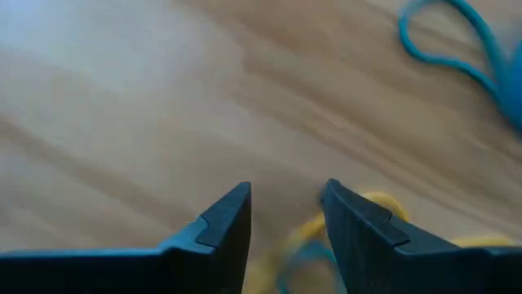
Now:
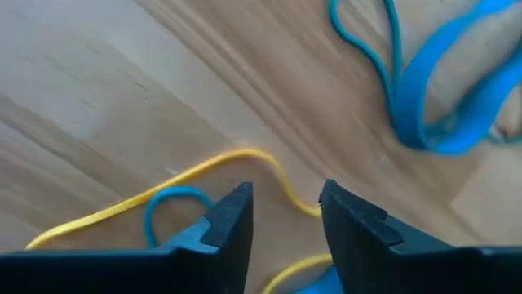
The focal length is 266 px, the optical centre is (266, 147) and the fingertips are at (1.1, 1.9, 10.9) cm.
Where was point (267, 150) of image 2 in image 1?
[381, 191]
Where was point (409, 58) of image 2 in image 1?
[510, 53]
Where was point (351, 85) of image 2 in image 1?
[452, 106]
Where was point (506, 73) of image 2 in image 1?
out of view
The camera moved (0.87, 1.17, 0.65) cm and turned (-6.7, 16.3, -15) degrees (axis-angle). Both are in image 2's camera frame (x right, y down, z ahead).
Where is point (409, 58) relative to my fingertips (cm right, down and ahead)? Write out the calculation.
Match in image 1: (510, 53)
Lens distortion: small
Without the rotation = (510, 53) rotated by (6.7, -16.3, 15) degrees = (418, 87)
Disparity in y = 87 - 58 = 29 px
Pixels from centre = 87 - 147 = -60 px
Depth = (focal length * move down - pixels from centre * move ahead) / disparity = (266 * 1.17 - (-60) * 0.65) / 29 = (311.22 - (-39)) / 29 = 350.22 / 29 = 12.1 cm
Right of the camera = (x - centre x) * depth / focal length = (409 - 266) * 12.1 / 266 = 6.5 cm
Down from the camera = (y - centre y) * depth / focal length = (58 - 147) * 12.1 / 266 = -4.0 cm
Offset = (right, down, depth) - fingertips = (6.5, -4.0, 12.1) - (1.1, 1.9, 10.9) = (5.4, -5.9, 1.2) cm
Between the fingers? no
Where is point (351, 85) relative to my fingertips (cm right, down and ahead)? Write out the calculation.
Match in image 1: (452, 106)
Lens distortion: small
Without the rotation = (452, 106) rotated by (6.7, -16.3, 15) degrees = (365, 116)
Disparity in y = 116 - 85 = 31 px
Pixels from centre = 116 - 147 = -31 px
Depth = (focal length * move down - pixels from centre * move ahead) / disparity = (266 * 1.17 - (-31) * 0.65) / 31 = (311.22 - (-20.15)) / 31 = 331.37 / 31 = 10.7 cm
Right of the camera = (x - centre x) * depth / focal length = (351 - 266) * 10.7 / 266 = 3.4 cm
Down from the camera = (y - centre y) * depth / focal length = (85 - 147) * 10.7 / 266 = -2.5 cm
Offset = (right, down, depth) - fingertips = (3.4, -2.5, 10.7) - (1.1, 1.9, 10.9) = (2.3, -4.4, -0.2) cm
Between the fingers? no
